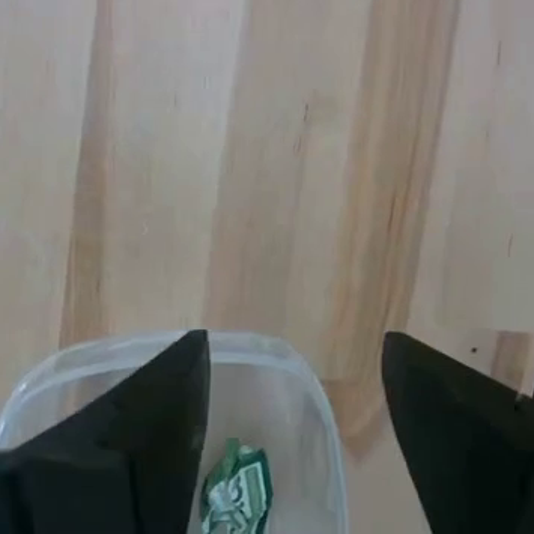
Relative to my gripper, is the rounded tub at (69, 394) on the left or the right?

left

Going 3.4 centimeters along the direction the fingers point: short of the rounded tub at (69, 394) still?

yes

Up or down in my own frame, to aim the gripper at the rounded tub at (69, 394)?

down

